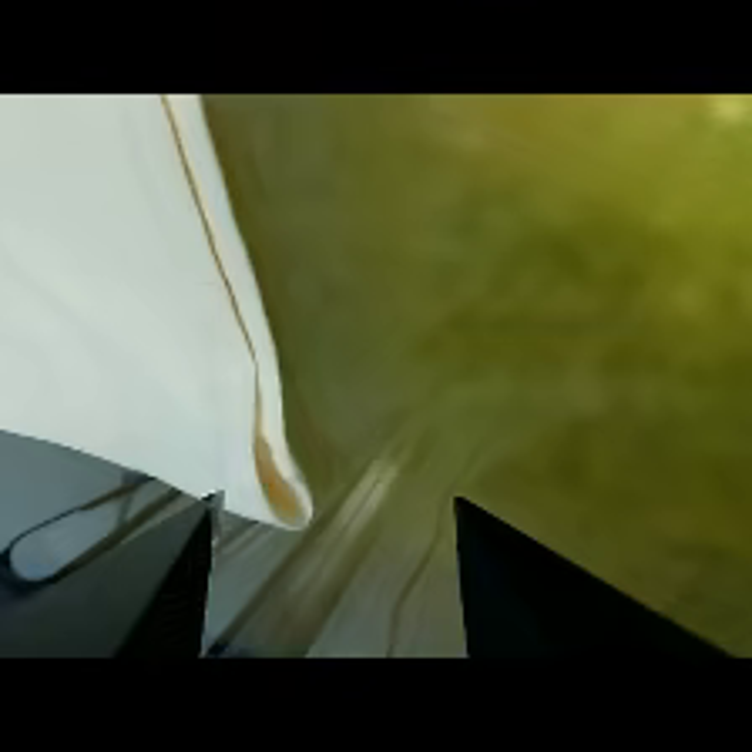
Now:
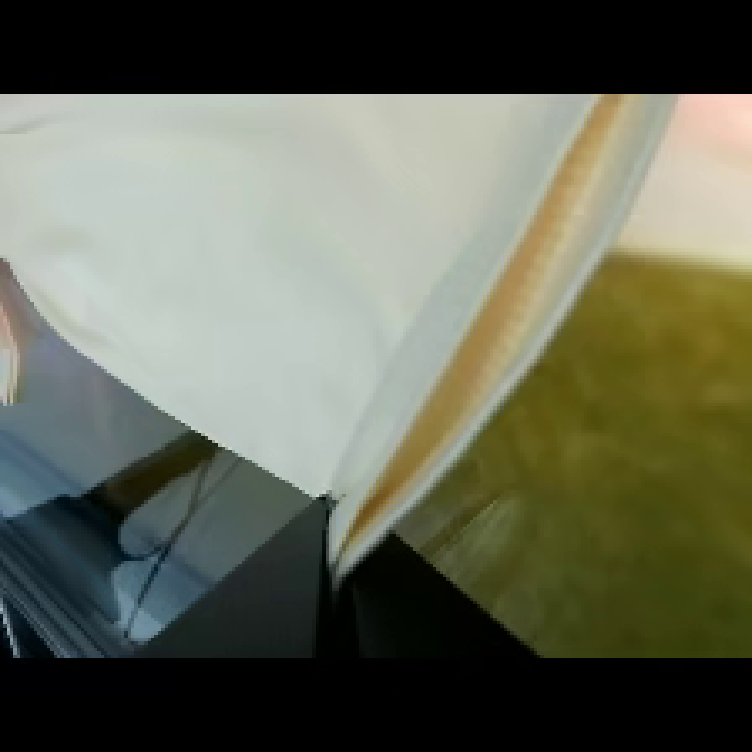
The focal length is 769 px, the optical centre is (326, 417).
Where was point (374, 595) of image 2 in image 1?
on the gripper
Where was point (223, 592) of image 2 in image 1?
on the gripper
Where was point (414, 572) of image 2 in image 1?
on the gripper
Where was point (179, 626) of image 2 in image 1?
on the gripper
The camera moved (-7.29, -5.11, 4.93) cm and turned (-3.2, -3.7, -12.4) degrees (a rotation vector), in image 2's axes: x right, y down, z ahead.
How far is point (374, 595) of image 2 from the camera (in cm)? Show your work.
In image 1: it moves with the camera, so can't triangulate
Depth by eye ≈ 11.9 cm
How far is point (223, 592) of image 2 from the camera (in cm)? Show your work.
In image 1: it moves with the camera, so can't triangulate
Depth by eye ≈ 11.7 cm
